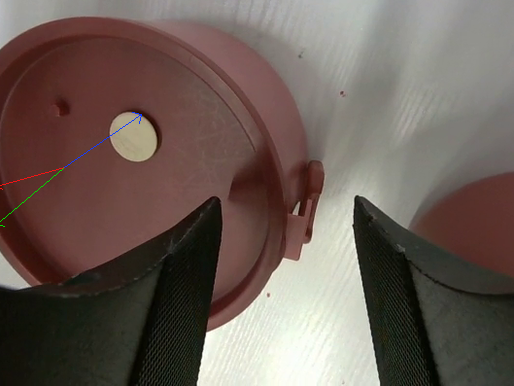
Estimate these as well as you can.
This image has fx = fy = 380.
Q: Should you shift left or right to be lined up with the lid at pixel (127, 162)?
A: Left.
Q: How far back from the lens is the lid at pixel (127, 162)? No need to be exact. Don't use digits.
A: Sixteen centimetres.
